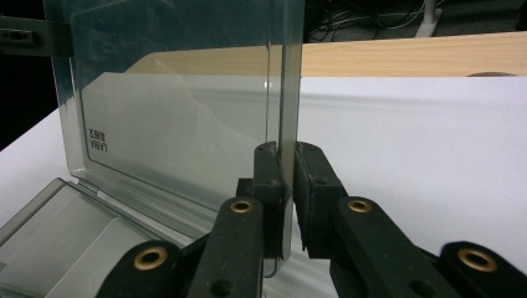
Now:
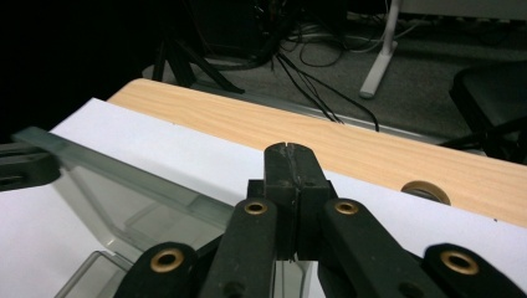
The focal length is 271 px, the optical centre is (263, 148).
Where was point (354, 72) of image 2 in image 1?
hidden
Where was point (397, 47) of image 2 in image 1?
[442, 14]
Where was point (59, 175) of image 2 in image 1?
moved
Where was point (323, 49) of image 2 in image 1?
[356, 31]
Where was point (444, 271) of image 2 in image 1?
on the gripper
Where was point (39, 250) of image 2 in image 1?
[29, 200]
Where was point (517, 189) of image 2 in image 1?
out of view
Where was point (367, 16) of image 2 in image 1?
out of view
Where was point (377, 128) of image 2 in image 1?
hidden
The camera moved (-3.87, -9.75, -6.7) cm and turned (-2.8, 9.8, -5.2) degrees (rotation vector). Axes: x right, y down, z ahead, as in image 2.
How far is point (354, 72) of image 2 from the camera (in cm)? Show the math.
Match in image 1: hidden, so can't triangulate
Depth by eye ≈ 145.6 cm
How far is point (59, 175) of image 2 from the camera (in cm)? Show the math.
Match in image 1: it moved, so can't triangulate
Depth by eye ≈ 19.1 cm
